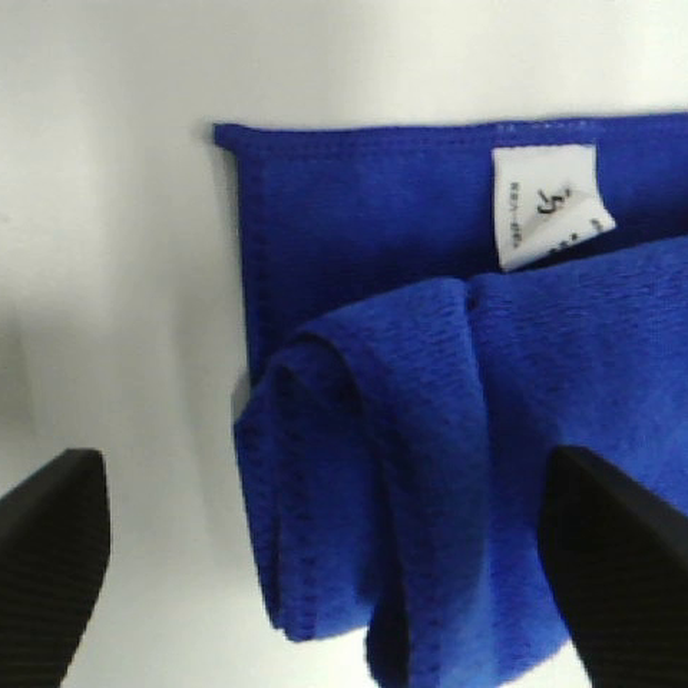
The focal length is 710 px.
<question>Hey, how wide's the small pale tag?</question>
<answer>approximately 1.0 inches</answer>
<question>Depth of the small pale tag from the viewer?</question>
<answer>approximately 6.4 inches</answer>
